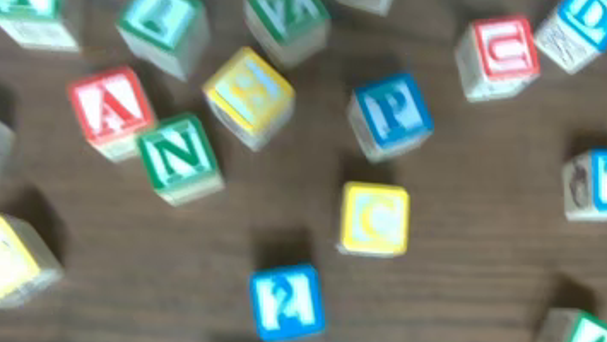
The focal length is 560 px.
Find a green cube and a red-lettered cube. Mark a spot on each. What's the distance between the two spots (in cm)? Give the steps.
Green cube: at (175, 149), depth ≈ 25.0 cm
Red-lettered cube: at (110, 105), depth ≈ 24.8 cm
Difference across the image ≈ 3.5 cm
Depth difference = 25.0 - 24.8 = 0.2 cm
Straight-line distance = √(difference across the image² + depth difference²) = √(3.5² + 0.2²) = 3.5 cm
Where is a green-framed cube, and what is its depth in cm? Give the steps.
Position in the image: (165, 28)
Opposite edges: (128, 5), (204, 47)
Apparent size = √((204 - 128)² + (47 - 5)²) = 87 px
Actual size ≈ 3.9 cm
Distance = focal length · actual size / apparent size = 560 · 3.9 / 87 = 25.1 cm
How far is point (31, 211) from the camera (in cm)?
26.8
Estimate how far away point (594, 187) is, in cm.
27.9
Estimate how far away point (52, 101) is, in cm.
27.4
